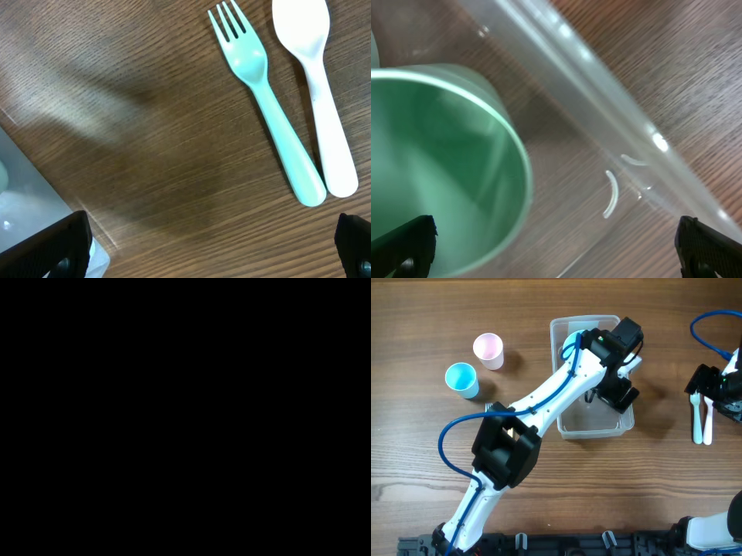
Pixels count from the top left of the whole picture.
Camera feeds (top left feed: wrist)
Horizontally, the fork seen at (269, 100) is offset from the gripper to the right.
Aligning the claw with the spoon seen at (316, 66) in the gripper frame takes 6 cm right and 3 cm up.
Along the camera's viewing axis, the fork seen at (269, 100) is 19 cm out.
